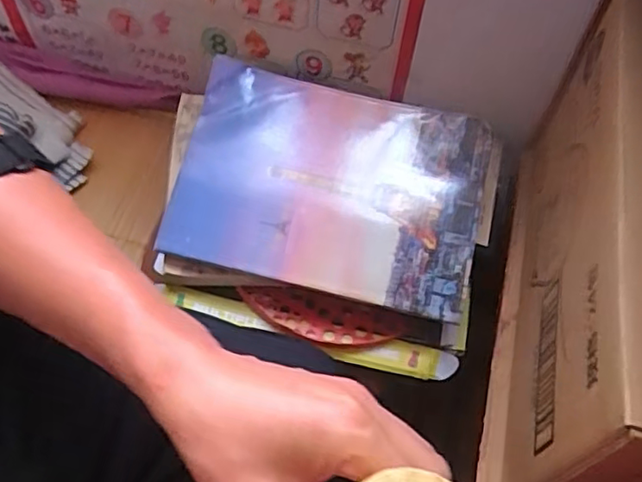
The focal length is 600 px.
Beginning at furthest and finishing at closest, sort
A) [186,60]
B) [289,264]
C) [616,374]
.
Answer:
[186,60] > [289,264] > [616,374]

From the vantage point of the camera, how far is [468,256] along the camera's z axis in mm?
495

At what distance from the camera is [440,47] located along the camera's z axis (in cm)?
67.9

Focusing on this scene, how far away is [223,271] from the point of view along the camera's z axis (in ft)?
1.631

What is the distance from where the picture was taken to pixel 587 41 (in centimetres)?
48.8

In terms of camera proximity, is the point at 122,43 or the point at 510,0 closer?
the point at 510,0

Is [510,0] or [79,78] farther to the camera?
[79,78]

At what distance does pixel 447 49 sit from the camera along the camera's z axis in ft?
2.224

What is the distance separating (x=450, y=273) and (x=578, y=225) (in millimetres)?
125

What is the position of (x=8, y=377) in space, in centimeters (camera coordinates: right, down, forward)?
(-19.7, 8.6, 37.7)

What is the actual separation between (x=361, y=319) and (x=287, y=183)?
133mm

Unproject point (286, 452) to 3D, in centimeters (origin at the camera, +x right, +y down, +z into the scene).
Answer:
(-1.5, 9.0, 25.7)

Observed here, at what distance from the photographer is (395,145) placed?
51.7 cm

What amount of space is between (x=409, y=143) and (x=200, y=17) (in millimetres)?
259

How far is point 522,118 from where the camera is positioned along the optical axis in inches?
28.81

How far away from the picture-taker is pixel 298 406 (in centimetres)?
26.5

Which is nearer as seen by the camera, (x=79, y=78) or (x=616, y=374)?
(x=616, y=374)

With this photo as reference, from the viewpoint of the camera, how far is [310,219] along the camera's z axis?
0.506m

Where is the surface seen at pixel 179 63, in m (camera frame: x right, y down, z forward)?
(-0.158, -0.197, 0.667)

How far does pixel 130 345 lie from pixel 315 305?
0.245 m

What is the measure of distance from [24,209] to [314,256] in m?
0.237

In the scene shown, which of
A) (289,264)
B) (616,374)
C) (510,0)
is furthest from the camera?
(510,0)

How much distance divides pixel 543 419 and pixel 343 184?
247 millimetres
